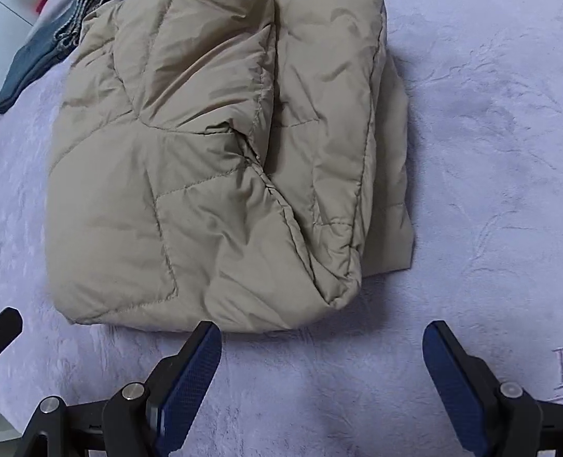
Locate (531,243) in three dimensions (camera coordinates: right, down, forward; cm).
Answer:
(15.9, 0.7, 16.0)

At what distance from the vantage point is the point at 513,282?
0.159 metres

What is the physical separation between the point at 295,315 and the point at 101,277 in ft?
0.366

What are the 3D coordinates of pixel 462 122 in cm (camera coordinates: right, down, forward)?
(13.0, -8.0, 19.9)

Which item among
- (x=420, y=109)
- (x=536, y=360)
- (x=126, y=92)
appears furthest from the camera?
(x=420, y=109)

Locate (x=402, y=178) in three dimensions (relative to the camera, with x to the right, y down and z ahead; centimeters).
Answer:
(7.0, -3.0, 17.5)

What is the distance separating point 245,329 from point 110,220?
9.6 centimetres

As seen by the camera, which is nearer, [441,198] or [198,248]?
[198,248]

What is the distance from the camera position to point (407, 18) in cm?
23.6

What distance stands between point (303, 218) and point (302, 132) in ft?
0.151

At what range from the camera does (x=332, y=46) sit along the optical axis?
6.16 inches

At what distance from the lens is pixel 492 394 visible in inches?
2.38

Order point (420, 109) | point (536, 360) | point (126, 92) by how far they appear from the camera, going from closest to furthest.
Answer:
point (536, 360)
point (126, 92)
point (420, 109)

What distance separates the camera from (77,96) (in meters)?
0.209

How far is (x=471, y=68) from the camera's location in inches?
8.03

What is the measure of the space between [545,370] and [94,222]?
0.289 meters

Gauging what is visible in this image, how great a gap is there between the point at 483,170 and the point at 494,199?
22 mm

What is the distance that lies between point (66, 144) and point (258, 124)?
0.550 feet

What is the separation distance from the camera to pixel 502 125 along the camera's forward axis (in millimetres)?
186

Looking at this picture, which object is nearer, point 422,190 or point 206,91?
point 206,91

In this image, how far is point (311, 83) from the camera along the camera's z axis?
0.158m

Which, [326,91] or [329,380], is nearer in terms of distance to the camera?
[326,91]

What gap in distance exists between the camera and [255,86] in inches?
6.43
